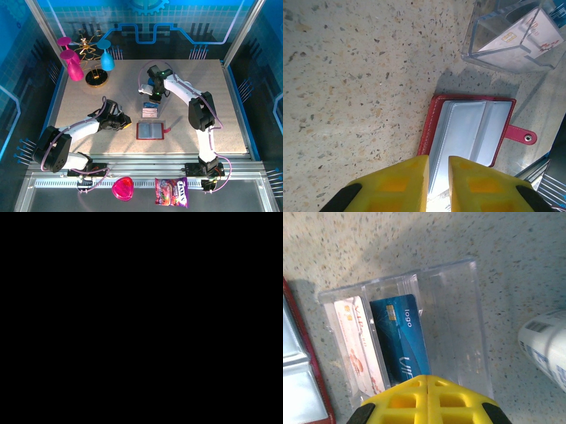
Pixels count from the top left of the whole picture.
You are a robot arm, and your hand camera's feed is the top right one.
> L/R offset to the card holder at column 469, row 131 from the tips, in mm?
right 31 millimeters
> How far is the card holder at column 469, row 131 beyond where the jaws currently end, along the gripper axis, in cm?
8.4 centimeters
